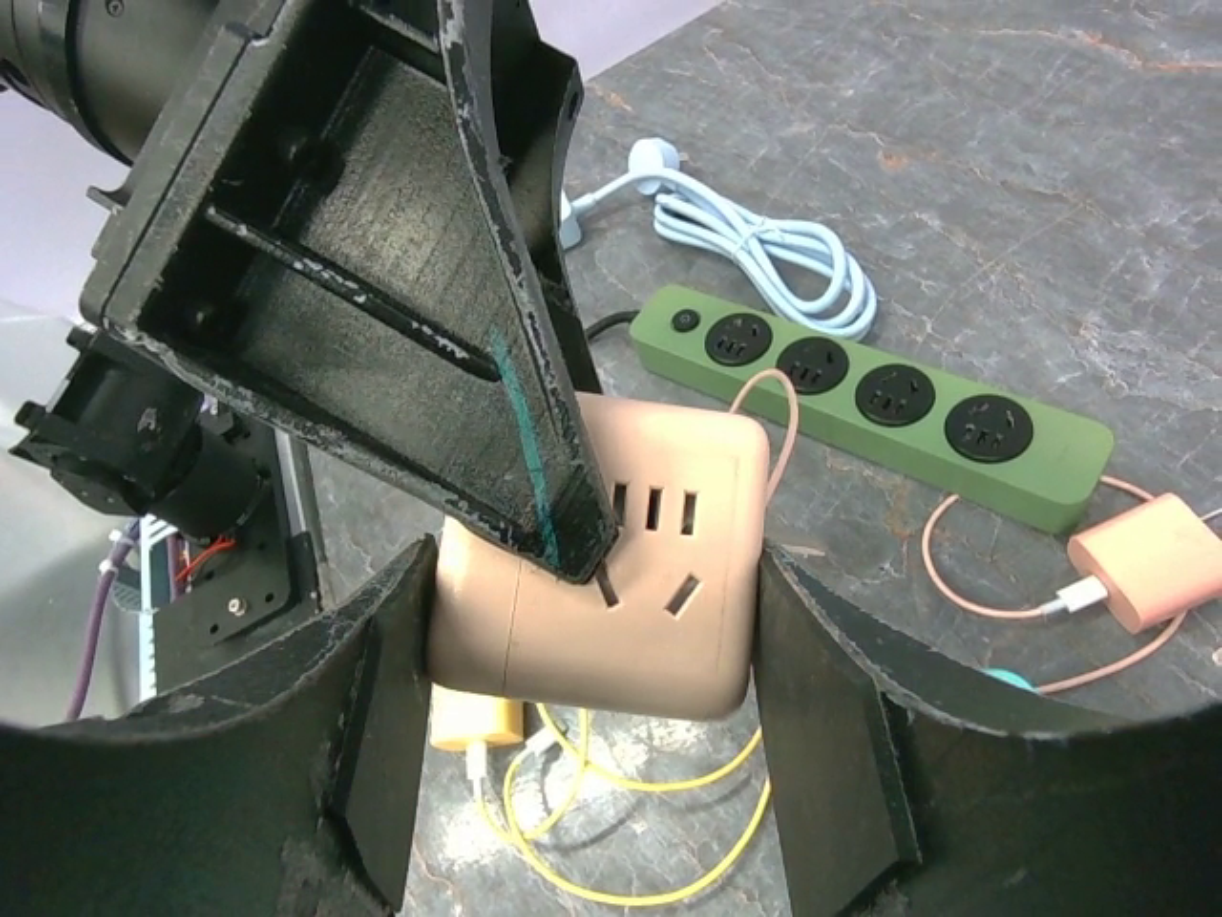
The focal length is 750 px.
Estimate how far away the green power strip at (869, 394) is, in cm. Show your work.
Real size ≈ 24.4 cm
Opposite edges: (647, 306), (1094, 485)
Apparent size = √((1094 - 647)² + (485 - 306)²) = 482 px
Depth = focal length × real size / apparent size = 750 × 24.4 / 482 = 38.0 cm
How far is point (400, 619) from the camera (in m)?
0.114
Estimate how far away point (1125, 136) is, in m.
0.429
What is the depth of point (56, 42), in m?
0.140
